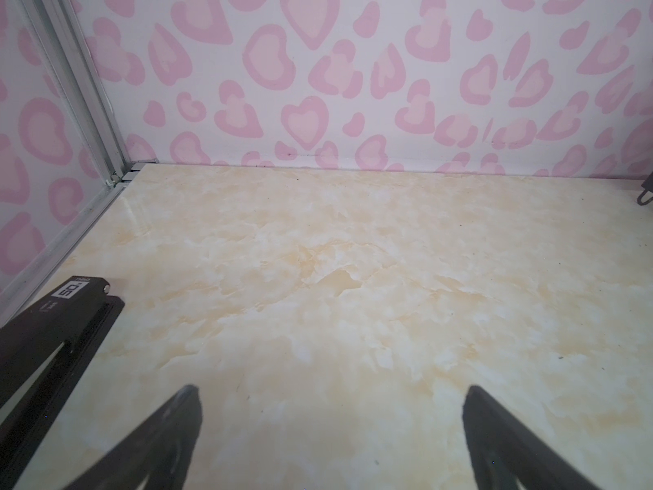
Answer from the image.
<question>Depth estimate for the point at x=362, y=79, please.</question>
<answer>The point at x=362, y=79 lies at roughly 39.9 cm from the camera.</answer>
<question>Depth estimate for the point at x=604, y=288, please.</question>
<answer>The point at x=604, y=288 lies at roughly 29.0 cm from the camera.</answer>
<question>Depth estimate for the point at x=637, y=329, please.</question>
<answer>The point at x=637, y=329 lies at roughly 25.4 cm from the camera.</answer>
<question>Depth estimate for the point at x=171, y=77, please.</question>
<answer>The point at x=171, y=77 lies at roughly 37.9 cm from the camera.</answer>
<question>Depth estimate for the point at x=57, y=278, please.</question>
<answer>The point at x=57, y=278 lies at roughly 24.8 cm from the camera.</answer>
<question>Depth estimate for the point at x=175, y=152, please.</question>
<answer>The point at x=175, y=152 lies at roughly 44.1 cm from the camera.</answer>
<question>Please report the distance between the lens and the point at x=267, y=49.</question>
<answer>In camera coordinates, the point at x=267, y=49 has a depth of 36.8 cm.</answer>
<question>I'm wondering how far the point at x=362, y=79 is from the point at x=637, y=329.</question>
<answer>From the point at x=637, y=329 to the point at x=362, y=79 it is 40.9 cm.</answer>
